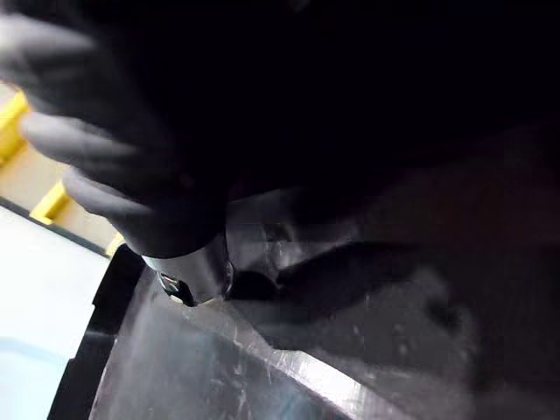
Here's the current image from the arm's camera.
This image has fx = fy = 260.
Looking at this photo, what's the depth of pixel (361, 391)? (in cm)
6.2 cm.
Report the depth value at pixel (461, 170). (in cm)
6.6 cm.
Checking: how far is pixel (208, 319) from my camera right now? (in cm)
11.6 cm.
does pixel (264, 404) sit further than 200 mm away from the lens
No.
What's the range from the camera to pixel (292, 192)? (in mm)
103 mm.
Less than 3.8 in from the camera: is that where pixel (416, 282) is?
Yes.
